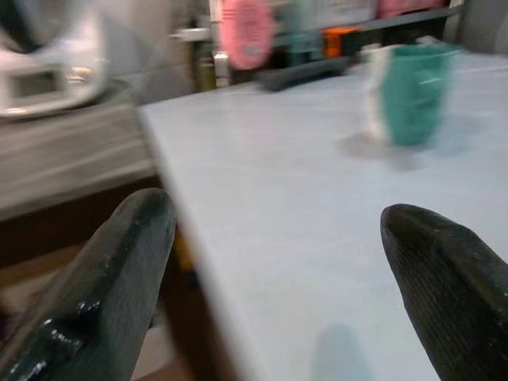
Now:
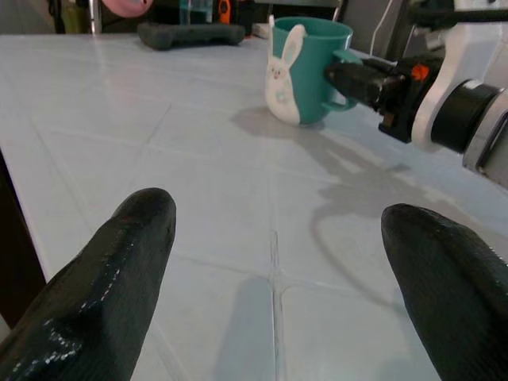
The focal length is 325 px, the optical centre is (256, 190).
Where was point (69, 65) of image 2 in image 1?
[206, 115]
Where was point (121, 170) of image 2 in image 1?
[247, 191]
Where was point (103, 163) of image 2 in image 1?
[234, 187]
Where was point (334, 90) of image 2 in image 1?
[437, 103]
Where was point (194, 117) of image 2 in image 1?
[305, 145]
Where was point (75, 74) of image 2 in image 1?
[211, 121]
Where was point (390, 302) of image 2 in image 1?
hidden
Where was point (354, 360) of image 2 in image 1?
hidden
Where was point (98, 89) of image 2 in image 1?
[228, 131]
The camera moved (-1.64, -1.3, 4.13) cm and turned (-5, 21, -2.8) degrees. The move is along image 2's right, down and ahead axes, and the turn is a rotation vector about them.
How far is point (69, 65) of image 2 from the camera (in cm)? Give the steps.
Same point in image 1: (206, 115)
Lens distortion: small
Corrected for the turn = (206, 115) rotated by (5, -21, 2.8) degrees = (72, 65)
Parallax in x = 72 - 69 = 3 px, too small to triangulate
Estimated depth ≈ 44.1 cm
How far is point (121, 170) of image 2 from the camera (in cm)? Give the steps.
Same point in image 1: (247, 191)
Lens distortion: small
Corrected for the turn = (247, 191) rotated by (5, -21, 2.8) degrees = (121, 158)
Parallax in y = 158 - 170 = -12 px
Pixels from centre = 158 - 190 = -32 px
Depth = (focal length · move down - pixels from centre · move ahead) / parallax = (325 · (-1.3) - (-32) · 4.13) / (-12) = (-422.5 - (-132.16)) / (-12) = -290.34 / (-12) = 24.2 cm
